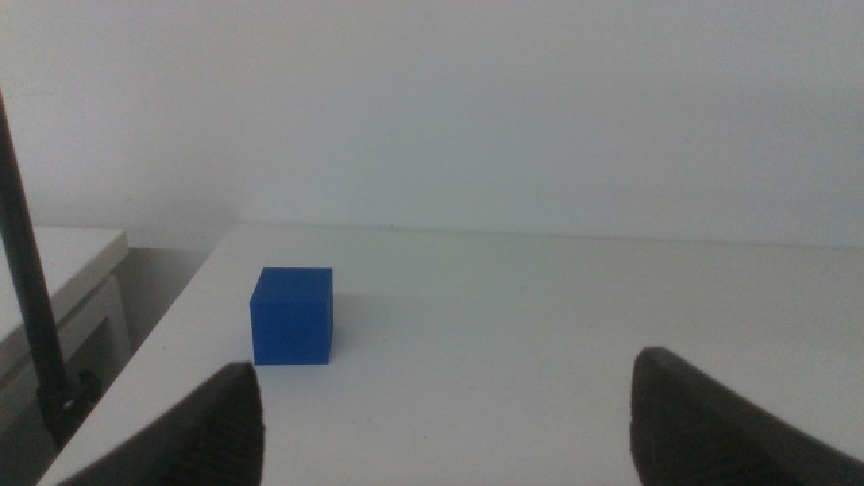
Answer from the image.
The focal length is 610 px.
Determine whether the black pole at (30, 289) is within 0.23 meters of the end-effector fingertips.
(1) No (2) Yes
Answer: 1
